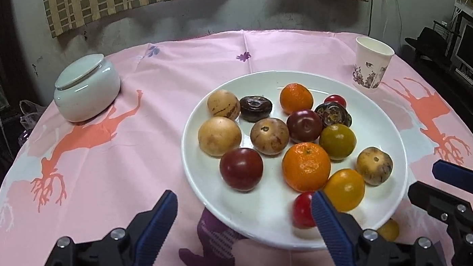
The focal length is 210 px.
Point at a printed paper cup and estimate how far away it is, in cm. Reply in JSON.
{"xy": [372, 64], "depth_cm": 27.5}
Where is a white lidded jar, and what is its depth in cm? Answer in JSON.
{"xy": [87, 88], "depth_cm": 26.1}
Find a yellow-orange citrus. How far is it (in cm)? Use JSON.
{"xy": [344, 189], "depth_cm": 15.6}
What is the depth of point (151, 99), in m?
0.307
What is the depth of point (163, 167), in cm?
22.1
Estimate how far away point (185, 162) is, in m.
0.188
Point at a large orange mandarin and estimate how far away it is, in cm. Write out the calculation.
Location: (306, 166)
Edges: (281, 170), (331, 164)
Apparent span = √((331 − 281)² + (170 − 164)²) = 50 px
Physical span ≈ 4.5 cm
Depth = focal length × physical span ÷ apparent span = 210 × 4.5 ÷ 50 = 18.9 cm
